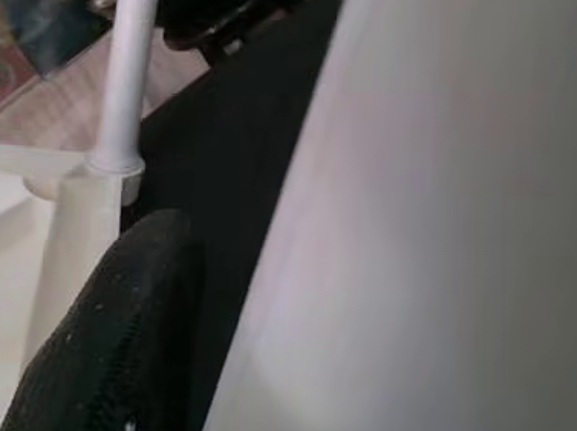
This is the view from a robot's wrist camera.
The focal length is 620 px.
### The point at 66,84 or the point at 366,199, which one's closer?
The point at 366,199.

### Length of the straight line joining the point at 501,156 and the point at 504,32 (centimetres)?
1.5 cm.

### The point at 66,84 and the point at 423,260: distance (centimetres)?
115.6 cm.

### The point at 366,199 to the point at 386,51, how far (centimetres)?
1.7 cm.

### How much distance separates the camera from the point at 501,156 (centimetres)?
7.2 cm.

